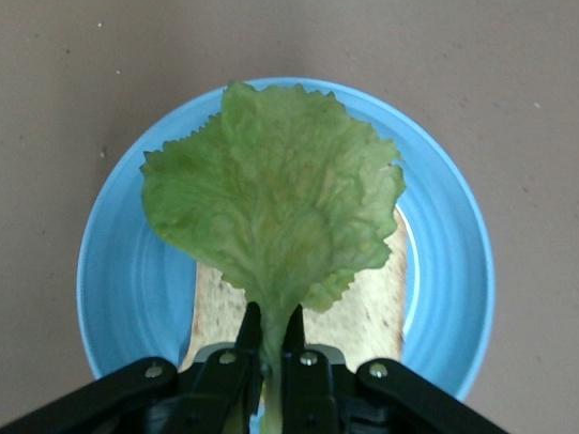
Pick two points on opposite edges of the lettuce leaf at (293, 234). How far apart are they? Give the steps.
True size ≈ 7.8 cm
Edge pixels: (224, 273), (401, 176)
Size in pixels = √((401 - 224)² + (273 - 176)²) = 202 px
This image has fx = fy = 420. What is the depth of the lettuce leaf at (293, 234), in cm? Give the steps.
Depth = focal length · true size / size in pixels = 420 · 7.8 / 202 = 16.2 cm
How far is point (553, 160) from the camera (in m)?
0.227
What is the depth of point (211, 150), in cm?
16.4
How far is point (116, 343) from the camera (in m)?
0.199
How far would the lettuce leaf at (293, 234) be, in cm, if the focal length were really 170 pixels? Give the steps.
Depth = focal length · true size / size in pixels = 170 · 7.8 / 202 = 6.6 cm
